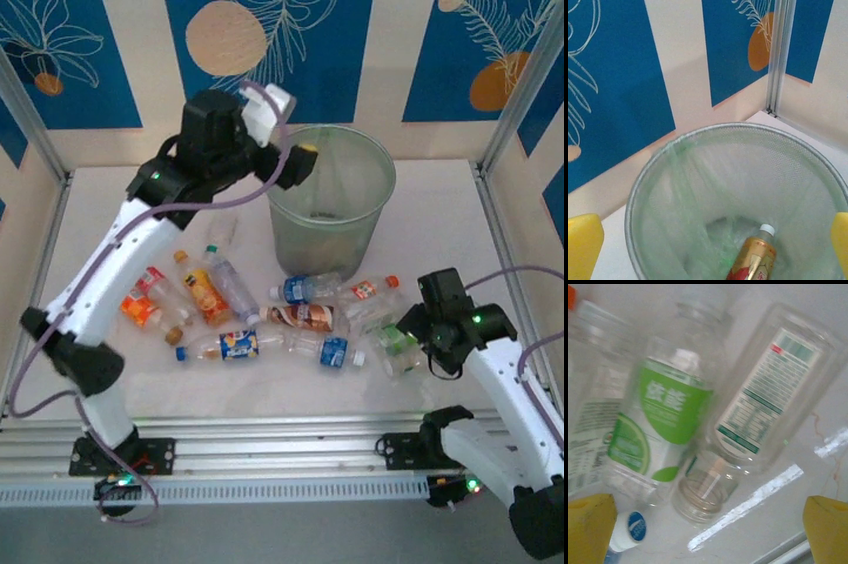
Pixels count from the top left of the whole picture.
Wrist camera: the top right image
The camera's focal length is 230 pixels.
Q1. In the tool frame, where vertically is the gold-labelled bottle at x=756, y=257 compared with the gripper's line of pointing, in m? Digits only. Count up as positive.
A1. -0.302

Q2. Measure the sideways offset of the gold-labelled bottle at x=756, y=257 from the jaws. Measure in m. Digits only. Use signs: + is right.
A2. 0.077

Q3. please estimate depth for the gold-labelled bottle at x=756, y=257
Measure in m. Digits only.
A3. 0.416

